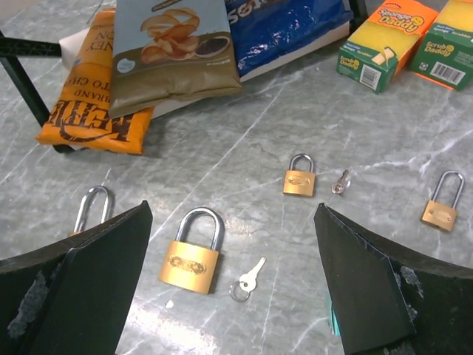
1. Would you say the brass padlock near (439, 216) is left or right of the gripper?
Right
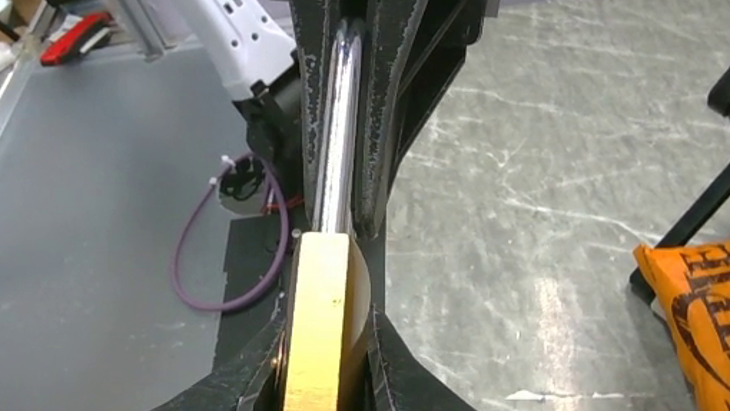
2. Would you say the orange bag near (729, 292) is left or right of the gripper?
Right
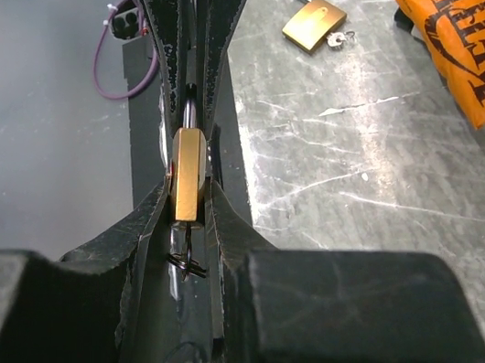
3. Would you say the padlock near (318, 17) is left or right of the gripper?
Right
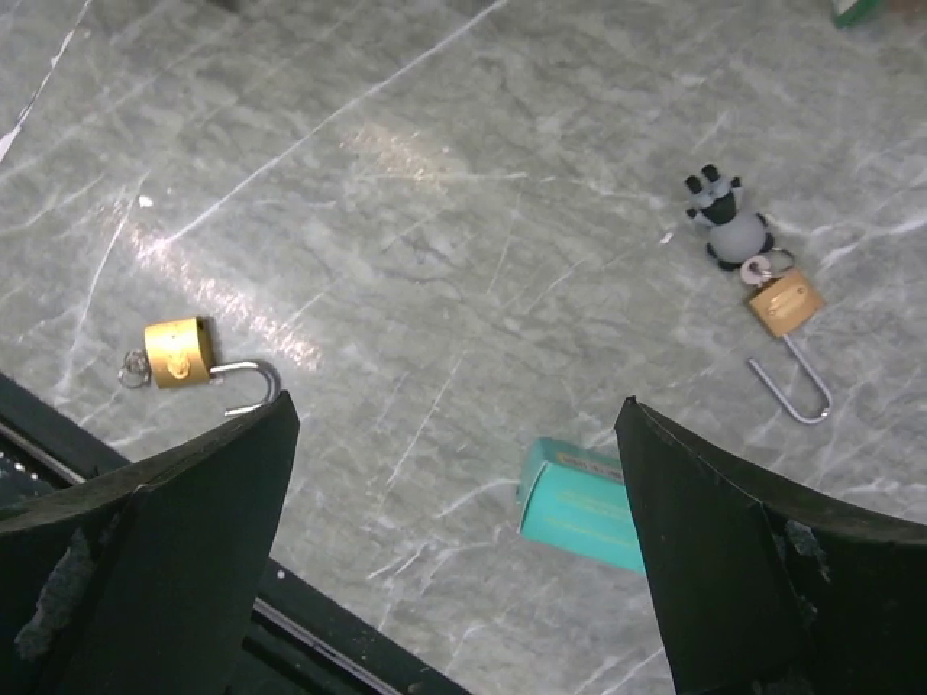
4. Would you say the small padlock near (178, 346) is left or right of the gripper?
Left
